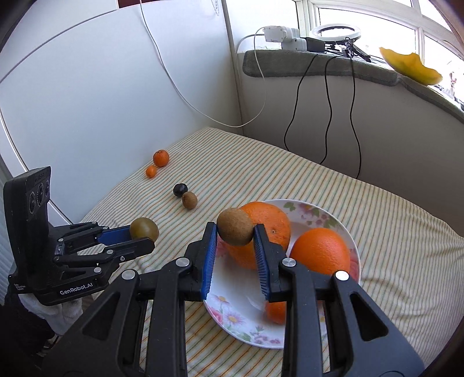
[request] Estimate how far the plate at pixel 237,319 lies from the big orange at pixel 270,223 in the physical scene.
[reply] 10.3 cm or so.
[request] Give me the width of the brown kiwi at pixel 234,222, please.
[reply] About 2.5 cm.
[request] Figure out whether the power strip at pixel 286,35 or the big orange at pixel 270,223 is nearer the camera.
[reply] Pretty sure it's the big orange.
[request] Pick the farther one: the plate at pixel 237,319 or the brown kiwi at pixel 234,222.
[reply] The farther one is the plate.
